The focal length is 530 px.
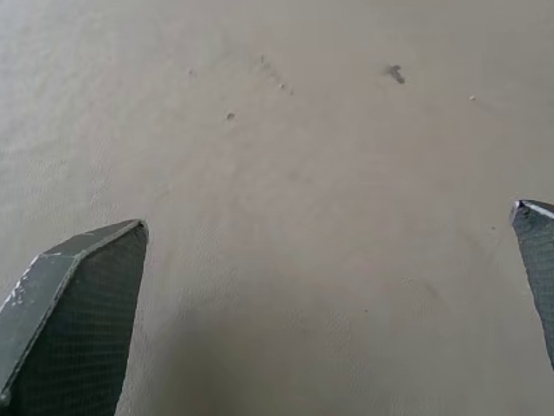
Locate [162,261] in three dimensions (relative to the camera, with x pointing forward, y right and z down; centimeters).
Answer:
(11.2, -2.4, 1.1)

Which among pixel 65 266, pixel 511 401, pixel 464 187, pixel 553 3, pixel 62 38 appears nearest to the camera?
pixel 65 266

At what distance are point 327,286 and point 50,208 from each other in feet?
0.21

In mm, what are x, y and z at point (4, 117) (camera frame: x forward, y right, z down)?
(136, -70, -23)

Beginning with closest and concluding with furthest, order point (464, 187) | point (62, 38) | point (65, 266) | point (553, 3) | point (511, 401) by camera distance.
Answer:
point (65, 266)
point (511, 401)
point (464, 187)
point (62, 38)
point (553, 3)

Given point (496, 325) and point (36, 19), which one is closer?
point (496, 325)

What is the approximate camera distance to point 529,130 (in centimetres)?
14.8

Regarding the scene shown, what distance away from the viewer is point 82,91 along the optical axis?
14.5cm

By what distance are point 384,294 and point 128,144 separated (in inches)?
2.84

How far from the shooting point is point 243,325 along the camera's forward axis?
4.08 inches

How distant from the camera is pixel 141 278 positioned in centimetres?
10.4

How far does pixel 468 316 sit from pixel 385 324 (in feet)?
0.06

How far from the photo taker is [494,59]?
17.1 cm

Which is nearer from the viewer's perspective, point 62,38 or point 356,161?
point 356,161

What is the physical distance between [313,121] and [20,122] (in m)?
0.08

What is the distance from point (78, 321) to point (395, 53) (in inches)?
5.21

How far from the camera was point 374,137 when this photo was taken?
0.14m

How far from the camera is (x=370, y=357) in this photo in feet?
0.33

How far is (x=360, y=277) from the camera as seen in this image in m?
0.11

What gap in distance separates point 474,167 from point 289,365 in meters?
0.07

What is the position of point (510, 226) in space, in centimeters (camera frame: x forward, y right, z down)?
(12.4, 5.5, 0.4)

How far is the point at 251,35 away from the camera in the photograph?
169mm

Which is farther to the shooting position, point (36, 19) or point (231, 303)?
point (36, 19)
